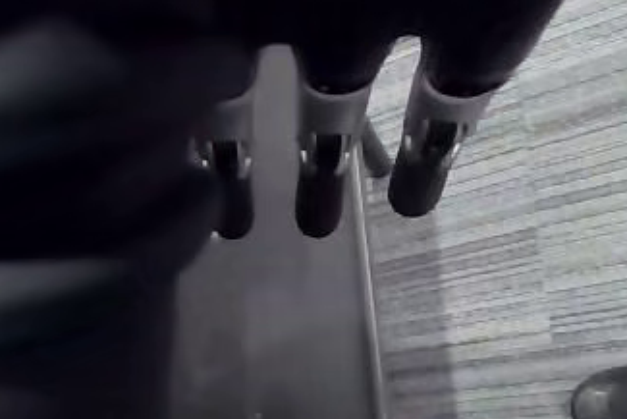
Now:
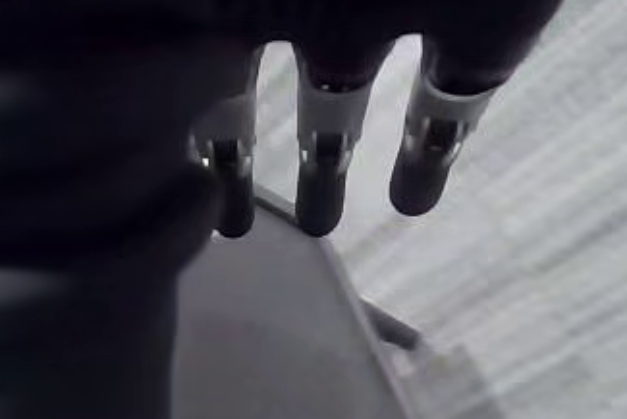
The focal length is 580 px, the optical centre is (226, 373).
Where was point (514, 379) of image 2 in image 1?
[465, 237]
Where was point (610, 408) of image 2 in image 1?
[540, 289]
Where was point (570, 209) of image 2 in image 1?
[595, 72]
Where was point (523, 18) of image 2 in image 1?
on the gripper
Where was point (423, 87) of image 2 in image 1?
on the gripper
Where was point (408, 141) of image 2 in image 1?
on the gripper
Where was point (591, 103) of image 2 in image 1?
out of view
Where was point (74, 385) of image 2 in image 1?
on the gripper
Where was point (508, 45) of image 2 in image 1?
on the gripper
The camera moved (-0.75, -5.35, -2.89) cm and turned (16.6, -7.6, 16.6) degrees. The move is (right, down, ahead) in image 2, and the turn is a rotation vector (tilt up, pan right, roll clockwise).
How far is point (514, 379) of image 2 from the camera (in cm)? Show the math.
In image 1: (465, 237)
Lens distortion: small
Without the rotation = (465, 237) rotated by (-16.6, 7.6, -16.6) degrees = (521, 328)
Shift in y = 328 − 379 = -51 px
Pixels from centre = 328 − 373 = -45 px
Depth = (focal length × move down − pixels from centre × move ahead) / shift = (580 × (-5.35) − (-45) × (-2.89)) / (-51) = (-3103 − 130.05) / (-51) = -3233.05 / (-51) = 63.4 cm
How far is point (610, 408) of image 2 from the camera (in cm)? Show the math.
In image 1: (540, 289)
Lens distortion: small
Without the rotation = (540, 289) rotated by (-16.6, 7.6, -16.6) degrees = (622, 353)
Shift in y = 353 − 408 = -55 px
Pixels from centre = 353 − 373 = -20 px
Depth = (focal length × move down − pixels from centre × move ahead) / shift = (580 × (-5.35) − (-20) × (-2.89)) / (-55) = (-3103 − 57.8) / (-55) = -3160.8 / (-55) = 57.5 cm
